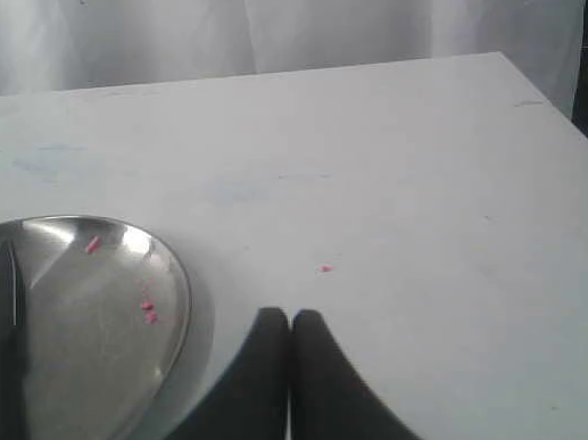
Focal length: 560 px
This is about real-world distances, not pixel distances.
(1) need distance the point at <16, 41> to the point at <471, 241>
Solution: The actual distance between the point at <16, 41> and the point at <471, 241> is close to 67.4 cm.
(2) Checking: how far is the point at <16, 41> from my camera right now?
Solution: Relative to the camera, the point at <16, 41> sits at a depth of 76.6 cm.
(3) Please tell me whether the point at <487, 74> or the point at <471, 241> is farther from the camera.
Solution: Given the point at <487, 74> and the point at <471, 241>, the farther one from the lens is the point at <487, 74>.
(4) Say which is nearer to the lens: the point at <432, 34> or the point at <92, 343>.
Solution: Between the point at <432, 34> and the point at <92, 343>, the one more in the foreground is the point at <92, 343>.
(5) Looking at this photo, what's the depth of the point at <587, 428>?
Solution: The point at <587, 428> lies at roughly 29.0 cm from the camera.
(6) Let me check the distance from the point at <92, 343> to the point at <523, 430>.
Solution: The distance separating the point at <92, 343> and the point at <523, 430> is roughly 25.7 cm.
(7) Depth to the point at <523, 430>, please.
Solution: The point at <523, 430> sits 29.3 cm from the camera.
